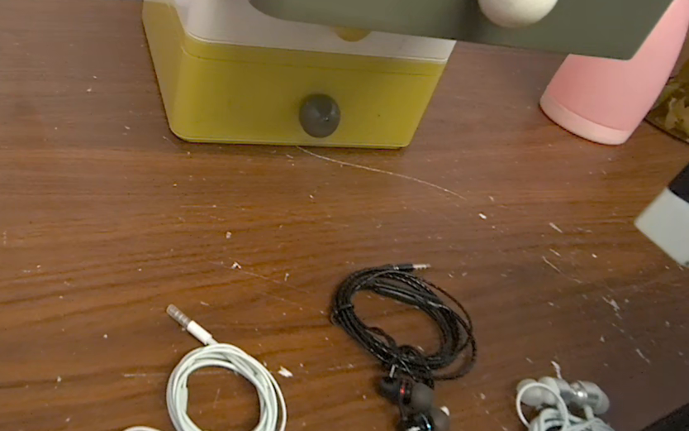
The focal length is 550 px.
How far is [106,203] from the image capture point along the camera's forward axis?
31.1 cm

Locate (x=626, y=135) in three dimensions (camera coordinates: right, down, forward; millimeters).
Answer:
(250, -74, 599)

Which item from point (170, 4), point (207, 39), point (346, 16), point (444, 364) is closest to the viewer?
point (346, 16)

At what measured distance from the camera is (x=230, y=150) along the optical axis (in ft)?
1.271

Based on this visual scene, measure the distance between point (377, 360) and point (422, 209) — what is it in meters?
0.136

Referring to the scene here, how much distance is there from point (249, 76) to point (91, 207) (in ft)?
0.441

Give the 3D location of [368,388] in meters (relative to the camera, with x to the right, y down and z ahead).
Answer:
(0.008, 0.077, 0.292)

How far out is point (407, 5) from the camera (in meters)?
0.239

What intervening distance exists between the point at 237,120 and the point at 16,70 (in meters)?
0.175

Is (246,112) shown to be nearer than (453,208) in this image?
Yes

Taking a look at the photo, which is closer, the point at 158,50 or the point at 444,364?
the point at 444,364

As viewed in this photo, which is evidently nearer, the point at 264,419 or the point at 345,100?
the point at 264,419

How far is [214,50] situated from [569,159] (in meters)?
0.338

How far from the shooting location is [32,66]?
1.245 ft

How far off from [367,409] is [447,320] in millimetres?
82

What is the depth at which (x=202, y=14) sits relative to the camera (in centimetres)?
32.9

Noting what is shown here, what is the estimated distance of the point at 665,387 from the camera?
0.374 meters

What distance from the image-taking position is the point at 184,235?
31.6 cm

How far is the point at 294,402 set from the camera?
0.270m

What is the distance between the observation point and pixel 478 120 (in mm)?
545

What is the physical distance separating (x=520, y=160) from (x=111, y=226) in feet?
1.138

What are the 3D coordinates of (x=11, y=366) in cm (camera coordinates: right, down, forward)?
(-14.5, 6.3, 22.3)

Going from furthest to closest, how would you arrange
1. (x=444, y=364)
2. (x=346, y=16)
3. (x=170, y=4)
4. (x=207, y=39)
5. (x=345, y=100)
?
(x=345, y=100) > (x=170, y=4) > (x=207, y=39) > (x=444, y=364) > (x=346, y=16)
